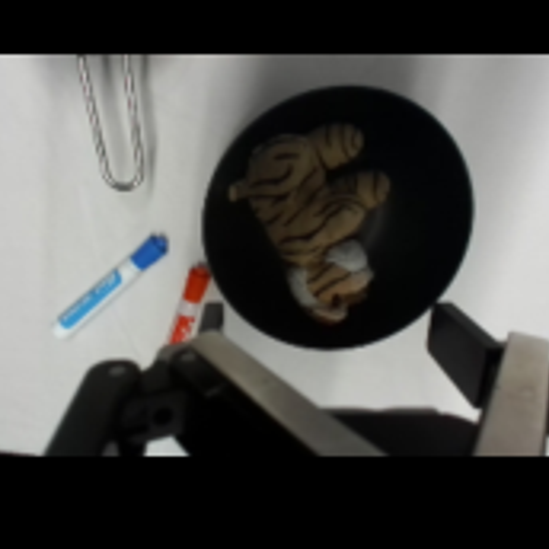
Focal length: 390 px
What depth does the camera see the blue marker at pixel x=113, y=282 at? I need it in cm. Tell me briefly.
The depth of the blue marker at pixel x=113, y=282 is 30.9cm.
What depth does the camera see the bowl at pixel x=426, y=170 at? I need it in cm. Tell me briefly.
The depth of the bowl at pixel x=426, y=170 is 27.3cm.
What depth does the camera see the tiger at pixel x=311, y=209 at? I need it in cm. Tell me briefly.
The depth of the tiger at pixel x=311, y=209 is 27.2cm.
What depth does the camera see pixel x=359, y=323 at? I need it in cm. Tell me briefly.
The depth of pixel x=359, y=323 is 29.2cm.
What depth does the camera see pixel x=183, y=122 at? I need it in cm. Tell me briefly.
The depth of pixel x=183, y=122 is 28.5cm.
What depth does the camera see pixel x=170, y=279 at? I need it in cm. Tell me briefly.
The depth of pixel x=170, y=279 is 32.4cm.
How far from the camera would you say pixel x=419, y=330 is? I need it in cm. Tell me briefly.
Pixel x=419, y=330 is at a depth of 35.2cm.
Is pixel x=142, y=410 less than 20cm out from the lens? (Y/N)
Y
